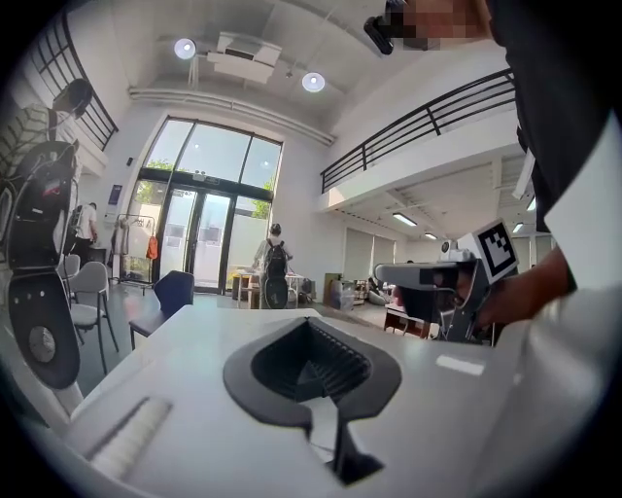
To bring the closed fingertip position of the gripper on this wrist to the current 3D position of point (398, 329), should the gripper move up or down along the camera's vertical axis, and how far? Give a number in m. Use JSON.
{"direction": "down", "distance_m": 1.250}

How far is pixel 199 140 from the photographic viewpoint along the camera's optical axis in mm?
2842

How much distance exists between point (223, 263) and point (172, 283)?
2.320m

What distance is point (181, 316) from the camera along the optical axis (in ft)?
1.566

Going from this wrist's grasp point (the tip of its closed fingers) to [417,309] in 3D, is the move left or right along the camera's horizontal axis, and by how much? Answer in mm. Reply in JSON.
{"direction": "right", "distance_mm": 163}

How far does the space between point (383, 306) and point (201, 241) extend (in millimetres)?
5533

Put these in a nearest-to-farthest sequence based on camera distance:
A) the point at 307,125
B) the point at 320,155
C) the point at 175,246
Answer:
the point at 175,246 → the point at 307,125 → the point at 320,155

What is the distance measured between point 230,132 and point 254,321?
4.868m

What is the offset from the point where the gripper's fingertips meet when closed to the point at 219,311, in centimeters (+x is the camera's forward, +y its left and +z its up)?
(51.7, 44.6, -27.1)

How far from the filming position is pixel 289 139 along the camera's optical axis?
3.871 metres

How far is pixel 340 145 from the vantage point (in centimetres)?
387.1

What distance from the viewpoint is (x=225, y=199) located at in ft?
10.616

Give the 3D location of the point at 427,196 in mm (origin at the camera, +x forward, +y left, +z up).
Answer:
(2727, -2739, 1136)

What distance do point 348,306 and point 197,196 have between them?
4.834 metres

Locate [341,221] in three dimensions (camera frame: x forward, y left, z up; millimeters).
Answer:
(4783, -1131, 841)

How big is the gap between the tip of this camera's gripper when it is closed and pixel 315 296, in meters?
4.125

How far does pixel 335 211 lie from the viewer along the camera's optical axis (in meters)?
4.618

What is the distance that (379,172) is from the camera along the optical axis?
2390 mm

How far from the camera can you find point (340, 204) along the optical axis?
3423 millimetres

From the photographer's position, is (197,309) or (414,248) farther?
(414,248)

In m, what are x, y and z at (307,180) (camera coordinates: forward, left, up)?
(4.157, 0.003, 1.972)

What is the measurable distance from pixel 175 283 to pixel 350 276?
4817 millimetres

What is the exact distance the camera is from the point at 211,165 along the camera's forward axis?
9.967ft

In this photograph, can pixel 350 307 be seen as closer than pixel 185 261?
No

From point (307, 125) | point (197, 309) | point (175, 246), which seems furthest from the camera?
point (307, 125)

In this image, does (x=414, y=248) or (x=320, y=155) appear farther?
(x=414, y=248)

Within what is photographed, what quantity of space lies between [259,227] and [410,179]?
11.232 feet
